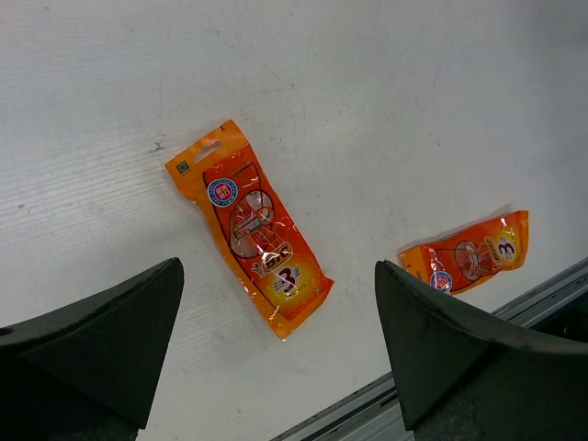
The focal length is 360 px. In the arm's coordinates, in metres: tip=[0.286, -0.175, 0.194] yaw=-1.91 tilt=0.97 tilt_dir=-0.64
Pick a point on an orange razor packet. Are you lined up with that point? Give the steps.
Orange razor packet: at (262, 245)
Where the gripper would land if lowered straight down: (208, 247)
Gap right in the image ≈ 0.044 m
Gap up in the image ≈ 0.002 m
Image right, in the arm's axes = (cos(yaw), sin(yaw)) = (cos(-1.91), sin(-1.91)) = (-0.333, -0.943)
Image up, in the arm's axes = (-sin(yaw), cos(yaw)) = (0.943, -0.333)
Move = gap right * image right + gap up * image up = 0.044 * (-0.333, -0.943) + 0.002 * (0.943, -0.333) = (-0.013, -0.042) m
Target = tip + move = (0.286, -0.175) + (-0.013, -0.042) = (0.273, -0.217) m
Distance to move = sqrt((-0.013)^2 + (-0.042)^2) = 0.044 m
Lined up (within 0.02 m)? 0.044 >= 0.02, so no
